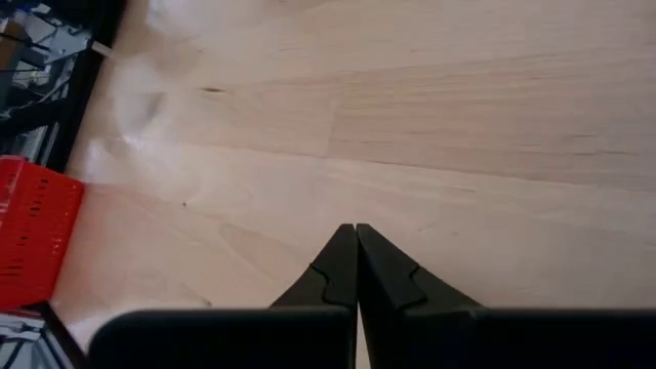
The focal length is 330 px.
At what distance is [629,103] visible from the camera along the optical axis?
102 millimetres

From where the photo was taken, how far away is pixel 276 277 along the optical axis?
0.169 meters

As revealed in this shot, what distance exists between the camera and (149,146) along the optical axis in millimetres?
290

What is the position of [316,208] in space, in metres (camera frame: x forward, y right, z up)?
(0.164, -0.005, -0.013)

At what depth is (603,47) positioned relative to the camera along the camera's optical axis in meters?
0.109

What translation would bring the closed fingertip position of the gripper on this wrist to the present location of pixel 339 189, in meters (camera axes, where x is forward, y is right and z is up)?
(0.050, -0.004, 0.015)

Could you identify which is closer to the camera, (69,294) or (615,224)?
(615,224)

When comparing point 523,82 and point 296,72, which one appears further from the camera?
point 296,72

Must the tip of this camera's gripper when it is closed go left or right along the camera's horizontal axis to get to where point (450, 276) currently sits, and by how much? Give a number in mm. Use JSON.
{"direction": "right", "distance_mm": 34}

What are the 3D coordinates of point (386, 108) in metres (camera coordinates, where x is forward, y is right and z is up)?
(0.154, 0.028, 0.034)

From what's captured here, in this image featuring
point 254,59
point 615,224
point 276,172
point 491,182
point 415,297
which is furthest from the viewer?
point 254,59

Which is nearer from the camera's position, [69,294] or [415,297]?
[415,297]

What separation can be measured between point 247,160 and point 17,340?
1.153ft

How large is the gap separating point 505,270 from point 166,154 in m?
0.252

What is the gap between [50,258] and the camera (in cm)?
33.6

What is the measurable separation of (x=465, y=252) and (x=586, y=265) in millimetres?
35

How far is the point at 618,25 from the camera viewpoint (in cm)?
10.8

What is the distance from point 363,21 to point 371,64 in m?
0.028

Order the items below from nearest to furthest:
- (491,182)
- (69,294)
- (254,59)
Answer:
(491,182), (254,59), (69,294)

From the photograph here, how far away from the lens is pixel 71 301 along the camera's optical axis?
1.024 ft

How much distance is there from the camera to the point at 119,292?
10.30 inches

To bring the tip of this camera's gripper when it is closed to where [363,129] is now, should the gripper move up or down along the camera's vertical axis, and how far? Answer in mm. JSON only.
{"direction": "up", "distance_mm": 44}

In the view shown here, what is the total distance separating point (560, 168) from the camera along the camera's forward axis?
108 mm

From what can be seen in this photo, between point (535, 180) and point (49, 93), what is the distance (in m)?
0.521

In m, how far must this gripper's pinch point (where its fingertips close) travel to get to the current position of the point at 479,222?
0.045

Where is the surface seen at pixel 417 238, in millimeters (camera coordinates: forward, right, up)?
(131, 36, -22)

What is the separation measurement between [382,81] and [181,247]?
0.553ft
